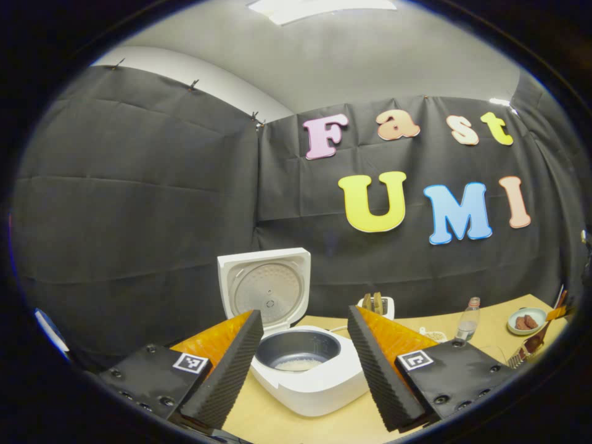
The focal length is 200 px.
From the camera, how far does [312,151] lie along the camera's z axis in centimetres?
113.8

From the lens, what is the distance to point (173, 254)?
2.434ft

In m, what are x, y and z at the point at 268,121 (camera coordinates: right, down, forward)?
(-0.247, -0.986, 1.498)

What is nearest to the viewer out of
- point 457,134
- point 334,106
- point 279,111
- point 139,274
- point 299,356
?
point 299,356

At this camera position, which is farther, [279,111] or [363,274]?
[279,111]

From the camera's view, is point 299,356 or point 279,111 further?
point 279,111

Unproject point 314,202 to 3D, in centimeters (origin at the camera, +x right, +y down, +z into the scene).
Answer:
(9.9, -12.1, 107.1)

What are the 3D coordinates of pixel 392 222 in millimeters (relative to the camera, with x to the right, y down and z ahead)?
(456, 4, 854)

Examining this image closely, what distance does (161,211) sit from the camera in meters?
0.717

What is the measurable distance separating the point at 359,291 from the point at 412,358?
3.027ft

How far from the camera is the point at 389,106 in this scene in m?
0.930

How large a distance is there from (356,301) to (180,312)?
0.850 meters

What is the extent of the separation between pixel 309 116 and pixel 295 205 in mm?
744

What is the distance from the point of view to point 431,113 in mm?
774

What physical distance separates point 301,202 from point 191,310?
0.869 m

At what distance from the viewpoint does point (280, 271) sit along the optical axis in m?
0.482

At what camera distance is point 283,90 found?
233.6 centimetres

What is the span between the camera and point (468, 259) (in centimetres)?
63.2

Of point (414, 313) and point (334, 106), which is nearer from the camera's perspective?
point (414, 313)

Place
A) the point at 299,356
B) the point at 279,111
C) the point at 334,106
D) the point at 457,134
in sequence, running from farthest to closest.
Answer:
the point at 279,111 → the point at 334,106 → the point at 457,134 → the point at 299,356

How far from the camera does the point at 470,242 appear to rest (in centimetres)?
64.2

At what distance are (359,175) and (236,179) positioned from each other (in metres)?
0.720

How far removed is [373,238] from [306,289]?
51.1cm
